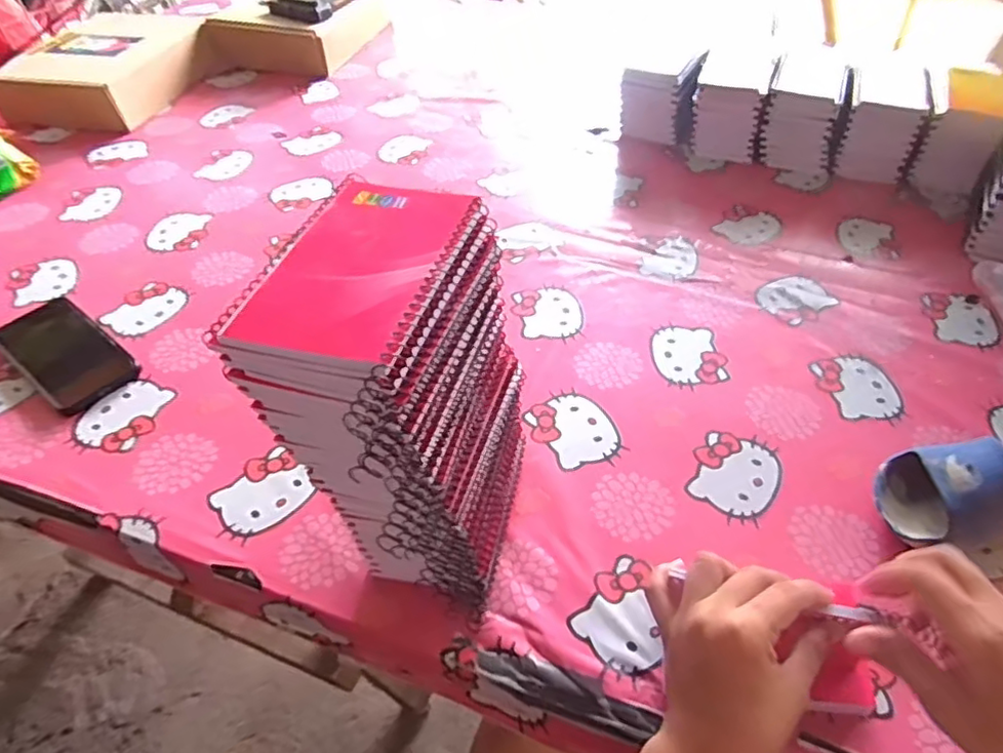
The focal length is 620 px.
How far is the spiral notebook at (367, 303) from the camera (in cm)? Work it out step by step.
Endpoints: (439, 192), (273, 384)
True span ≈ 12.7 cm
Span in pixels = √((439 - 273)² + (384 - 192)²) = 254 px
Distance from the camera = focal length · true span / span in pixels = 620 · 12.7 / 254 = 31.0 cm
